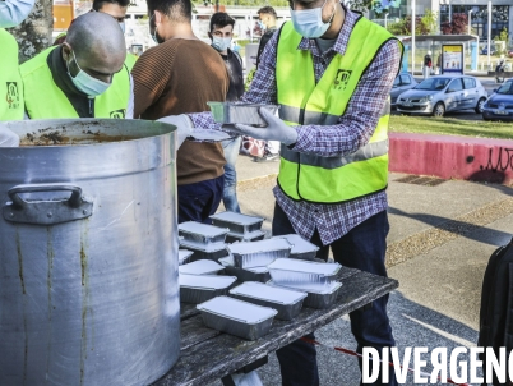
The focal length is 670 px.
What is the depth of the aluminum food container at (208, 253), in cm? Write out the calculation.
Edge pixels: (191, 256), (229, 252)
True span ≈ 12.2 cm
Apparent span = sqrt((229 - 191)^2 + (256 - 252)^2) = 38 px
Distance from the camera = focal length * true span / apparent span = 670 * 12.2 / 38 = 215.1 cm
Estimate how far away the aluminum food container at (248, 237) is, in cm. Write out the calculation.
Edge pixels: (226, 238), (265, 235)
True span ≈ 13.7 cm
Apparent span = sqrt((265 - 226)^2 + (238 - 235)^2) = 39 px
Distance from the camera = focal length * true span / apparent span = 670 * 13.7 / 39 = 235.4 cm
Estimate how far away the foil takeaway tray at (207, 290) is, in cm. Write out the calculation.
Edge pixels: (178, 277), (237, 279)
True span ≈ 16.6 cm
Apparent span = sqrt((237 - 178)^2 + (279 - 277)^2) = 59 px
Distance from the camera = focal length * true span / apparent span = 670 * 16.6 / 59 = 188.5 cm
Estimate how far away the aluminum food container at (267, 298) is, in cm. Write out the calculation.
Edge pixels: (228, 291), (301, 308)
True span ≈ 20.2 cm
Apparent span = sqrt((301 - 228)^2 + (308 - 291)^2) = 75 px
Distance from the camera = focal length * true span / apparent span = 670 * 20.2 / 75 = 180.5 cm
